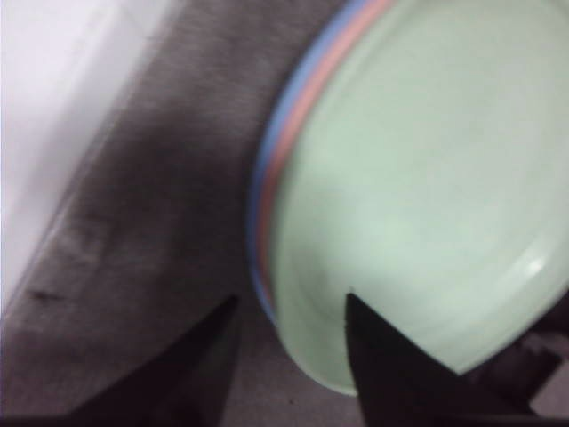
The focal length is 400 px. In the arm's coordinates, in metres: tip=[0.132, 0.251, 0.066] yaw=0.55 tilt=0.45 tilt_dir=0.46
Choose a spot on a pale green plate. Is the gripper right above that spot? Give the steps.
Pale green plate: pixel (423, 204)
Where the gripper would land: (262, 267)
Offset right in the picture: about 0.085 m
Offset up in the picture: about 0.007 m
Picture right, in the arm's axes = (cos(yaw), sin(yaw)) = (cos(0.55), sin(0.55)) = (0.853, 0.523)
Picture up, in the arm's axes = (-sin(yaw), cos(yaw)) = (-0.523, 0.853)
Move = offset right * picture right + offset up * picture up = 0.085 * (0.853, 0.523) + 0.007 * (-0.523, 0.853) = (0.069, 0.050) m
Target = tip + move = (0.132, 0.251) + (0.069, 0.050) = (0.201, 0.301) m
Length of the move = sqrt(0.069^2 + 0.050^2) = 0.085 m
Lined up (within 0.02 m)? 0.085 >= 0.02, so no
